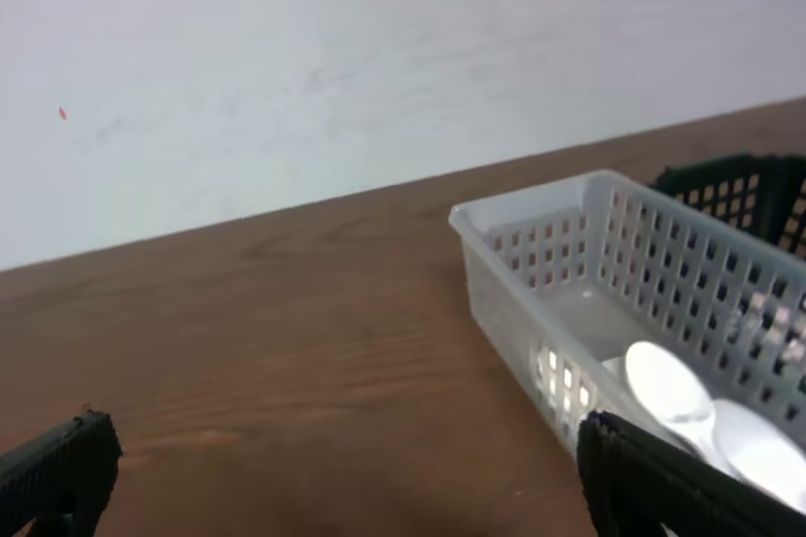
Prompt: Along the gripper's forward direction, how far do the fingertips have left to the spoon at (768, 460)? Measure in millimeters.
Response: approximately 107 mm

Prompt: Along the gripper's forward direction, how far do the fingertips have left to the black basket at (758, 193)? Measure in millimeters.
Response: approximately 266 mm

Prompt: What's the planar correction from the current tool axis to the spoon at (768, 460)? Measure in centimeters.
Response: 21.4 cm right / 12.4 cm down

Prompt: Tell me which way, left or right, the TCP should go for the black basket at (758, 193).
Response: right

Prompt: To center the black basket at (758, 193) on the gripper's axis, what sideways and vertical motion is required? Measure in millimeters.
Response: 296 mm right / 35 mm down

